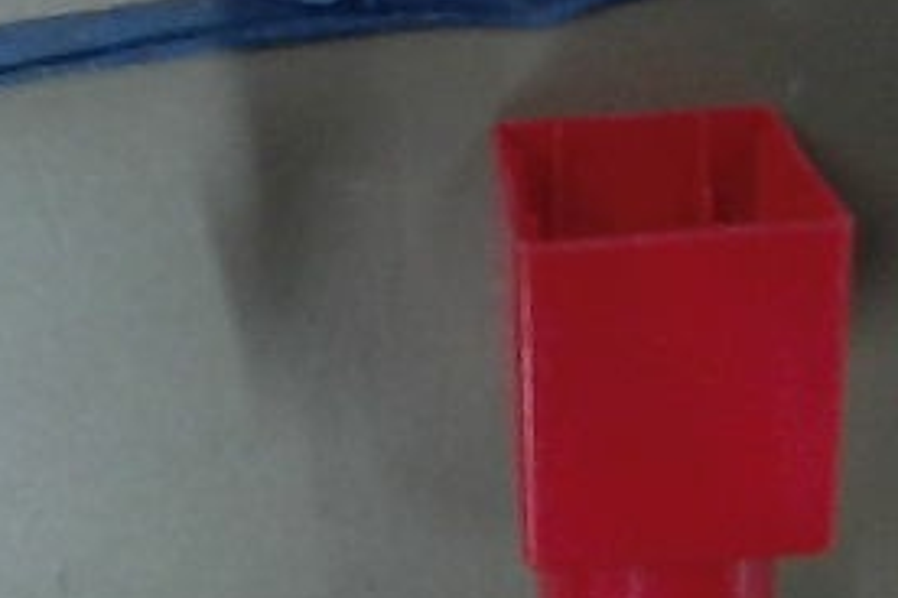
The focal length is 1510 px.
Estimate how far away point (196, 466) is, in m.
0.187
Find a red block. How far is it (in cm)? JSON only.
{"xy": [678, 238], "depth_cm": 14.1}
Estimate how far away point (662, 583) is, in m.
0.154
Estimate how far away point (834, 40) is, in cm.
16.7
